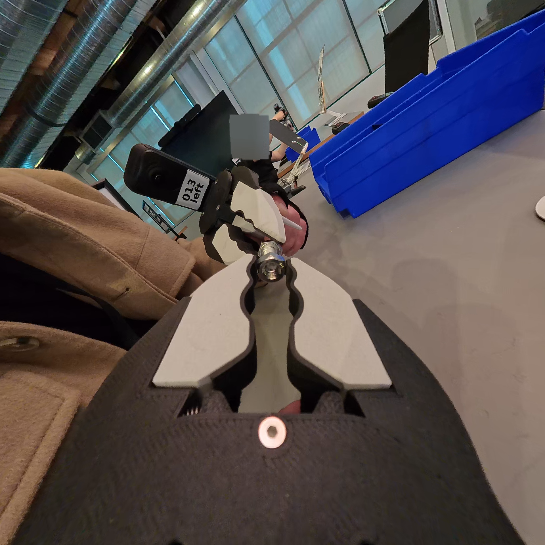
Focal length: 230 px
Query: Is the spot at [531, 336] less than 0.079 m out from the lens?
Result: no
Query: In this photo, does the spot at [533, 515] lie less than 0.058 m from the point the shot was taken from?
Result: no
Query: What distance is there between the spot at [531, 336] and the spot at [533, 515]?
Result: Straight line: 0.088 m.
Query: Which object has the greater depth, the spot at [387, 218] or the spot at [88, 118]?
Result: The spot at [88, 118], by depth.
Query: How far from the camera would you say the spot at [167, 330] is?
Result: The camera is 0.080 m from the spot at [167, 330].
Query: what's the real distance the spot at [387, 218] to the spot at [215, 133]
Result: Looks like 4.029 m.
